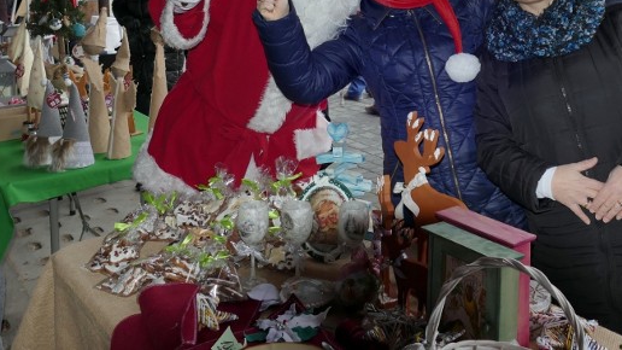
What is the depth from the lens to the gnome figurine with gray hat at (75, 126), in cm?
248.4
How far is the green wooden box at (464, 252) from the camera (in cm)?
104.3
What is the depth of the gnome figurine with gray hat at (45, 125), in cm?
249.6
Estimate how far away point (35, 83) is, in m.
2.787
